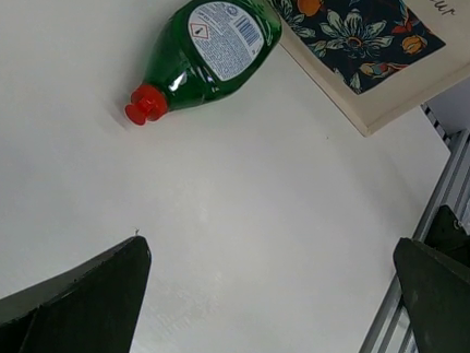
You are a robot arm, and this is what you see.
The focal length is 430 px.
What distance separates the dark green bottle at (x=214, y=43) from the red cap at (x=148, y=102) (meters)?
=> Around 0.096 m.
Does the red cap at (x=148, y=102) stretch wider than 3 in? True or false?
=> False.
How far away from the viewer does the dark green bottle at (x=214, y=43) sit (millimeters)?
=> It's about 400 mm away.
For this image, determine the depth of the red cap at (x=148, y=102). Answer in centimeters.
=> 34.8 cm.
